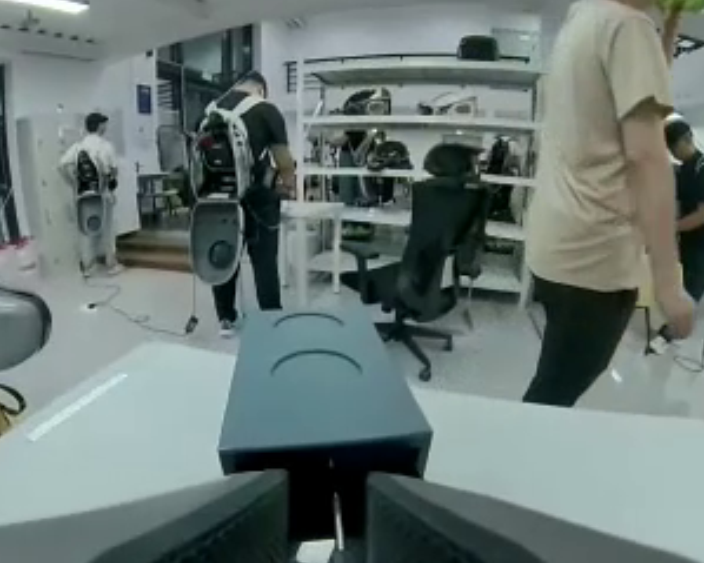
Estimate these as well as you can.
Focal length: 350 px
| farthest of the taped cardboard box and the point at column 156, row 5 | Taped cardboard box not found. |
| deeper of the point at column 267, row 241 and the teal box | The point at column 267, row 241. |
